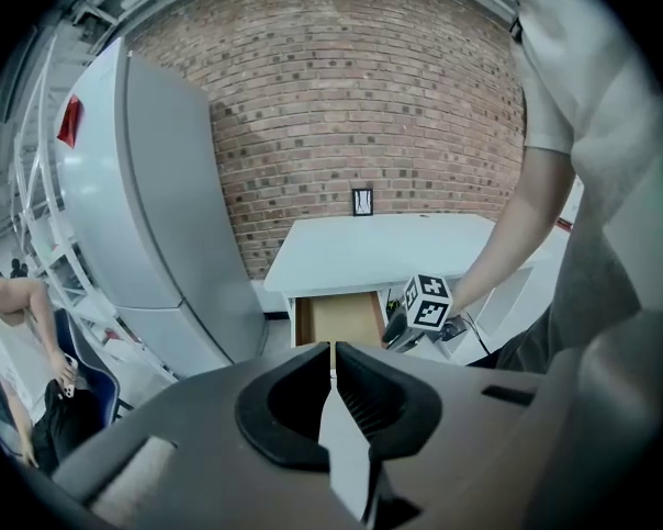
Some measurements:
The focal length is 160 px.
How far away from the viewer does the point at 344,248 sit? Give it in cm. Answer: 56.6 cm
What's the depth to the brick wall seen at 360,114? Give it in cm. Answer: 65.5 cm
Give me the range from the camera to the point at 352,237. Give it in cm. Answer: 64.8 cm
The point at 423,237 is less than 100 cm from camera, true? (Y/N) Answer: Y
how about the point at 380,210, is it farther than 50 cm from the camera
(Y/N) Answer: Y
